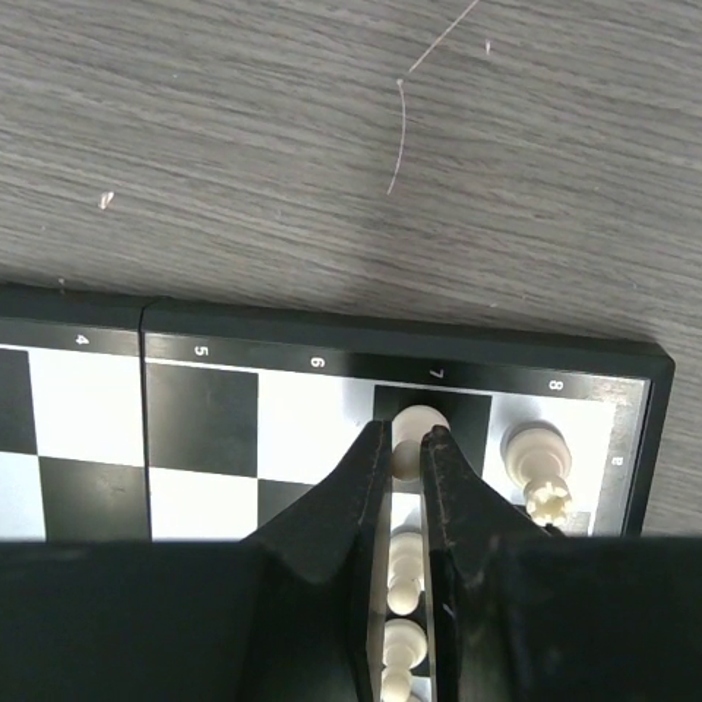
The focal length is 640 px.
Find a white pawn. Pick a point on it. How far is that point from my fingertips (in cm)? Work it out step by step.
Where the fingertips would meet: pixel (403, 435), depth ~ 14.9 cm
White pawn: pixel (404, 591), depth ~ 17.2 cm
Forward = object depth - fingertip depth = 17.2 - 14.9 = 2.3 cm
Right of the fingertips ~ 0.0 cm
Down from the fingertips ~ 4.5 cm
Distance = sqrt(forward**2 + right**2 + down**2) = sqrt(2.3**2 + 0.0**2 + 4.5**2) = 5.1 cm
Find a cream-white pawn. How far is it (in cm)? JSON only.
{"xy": [404, 651], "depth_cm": 18.5}
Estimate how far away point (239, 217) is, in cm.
17.6
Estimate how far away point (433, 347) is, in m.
0.168
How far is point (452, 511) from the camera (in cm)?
9.0
